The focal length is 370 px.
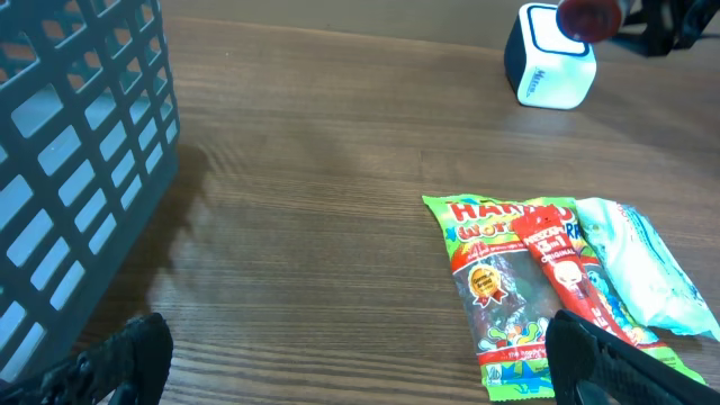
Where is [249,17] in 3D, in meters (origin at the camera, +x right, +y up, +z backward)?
(-0.175, 0.291, -0.568)

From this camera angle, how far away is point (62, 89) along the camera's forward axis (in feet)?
0.56

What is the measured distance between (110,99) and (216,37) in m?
0.37

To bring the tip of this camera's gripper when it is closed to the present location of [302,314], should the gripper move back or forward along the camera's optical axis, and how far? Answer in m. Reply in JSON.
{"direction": "forward", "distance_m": 0.162}

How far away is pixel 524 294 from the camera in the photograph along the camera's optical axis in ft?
0.82

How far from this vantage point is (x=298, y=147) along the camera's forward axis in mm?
379

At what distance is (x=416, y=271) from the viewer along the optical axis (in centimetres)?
29.0

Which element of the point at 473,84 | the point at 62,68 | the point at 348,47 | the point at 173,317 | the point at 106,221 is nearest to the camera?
the point at 62,68

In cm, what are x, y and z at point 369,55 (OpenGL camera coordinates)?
(1.2, 21.5, -53.0)

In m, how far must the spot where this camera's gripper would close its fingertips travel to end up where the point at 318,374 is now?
0.16

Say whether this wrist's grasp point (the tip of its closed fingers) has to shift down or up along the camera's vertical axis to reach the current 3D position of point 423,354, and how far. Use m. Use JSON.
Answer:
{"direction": "down", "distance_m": 0.069}

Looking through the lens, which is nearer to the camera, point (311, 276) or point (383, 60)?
point (311, 276)

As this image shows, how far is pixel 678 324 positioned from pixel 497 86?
357 millimetres

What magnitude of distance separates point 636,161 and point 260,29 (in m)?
0.54

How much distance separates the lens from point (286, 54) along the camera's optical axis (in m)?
0.51

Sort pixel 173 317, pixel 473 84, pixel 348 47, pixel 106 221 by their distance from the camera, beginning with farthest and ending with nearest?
pixel 348 47 > pixel 473 84 > pixel 173 317 > pixel 106 221

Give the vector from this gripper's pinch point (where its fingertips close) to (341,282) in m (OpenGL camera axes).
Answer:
(-0.014, -0.027, -0.183)

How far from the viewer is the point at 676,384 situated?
2.40 inches

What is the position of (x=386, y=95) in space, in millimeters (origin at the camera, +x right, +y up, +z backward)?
(32, 138, -463)

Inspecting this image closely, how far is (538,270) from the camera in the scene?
0.26 meters

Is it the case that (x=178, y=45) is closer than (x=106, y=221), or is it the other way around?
(x=106, y=221)

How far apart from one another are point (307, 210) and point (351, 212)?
39mm

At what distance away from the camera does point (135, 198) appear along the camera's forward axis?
25.4cm

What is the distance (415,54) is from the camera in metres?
0.55

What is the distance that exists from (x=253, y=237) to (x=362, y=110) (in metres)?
0.21

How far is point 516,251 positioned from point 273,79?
35.6cm
